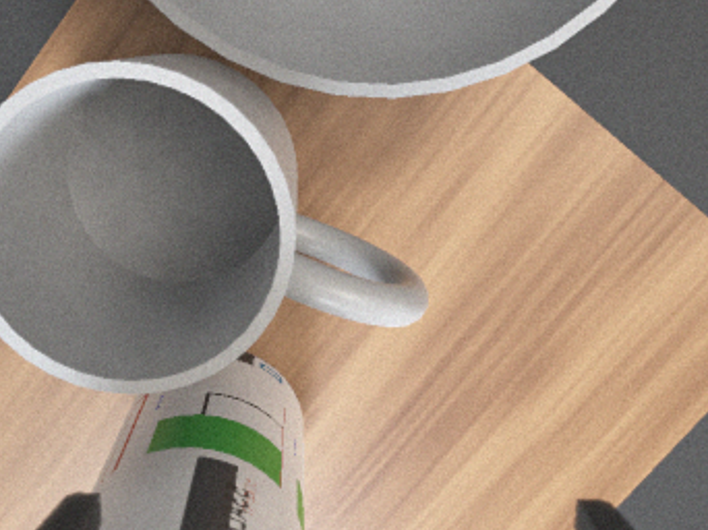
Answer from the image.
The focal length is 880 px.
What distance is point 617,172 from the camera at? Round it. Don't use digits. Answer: Twenty-six centimetres.
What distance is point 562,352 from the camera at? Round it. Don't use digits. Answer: Twenty-seven centimetres.
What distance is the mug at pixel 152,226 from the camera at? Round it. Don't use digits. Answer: Twenty-five centimetres.
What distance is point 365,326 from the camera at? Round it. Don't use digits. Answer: Twenty-seven centimetres.
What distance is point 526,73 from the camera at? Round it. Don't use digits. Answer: Twenty-five centimetres.
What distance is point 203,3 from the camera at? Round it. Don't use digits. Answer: Twenty centimetres.
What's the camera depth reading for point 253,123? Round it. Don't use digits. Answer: Seventeen centimetres.
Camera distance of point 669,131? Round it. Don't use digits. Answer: Twenty-six centimetres.
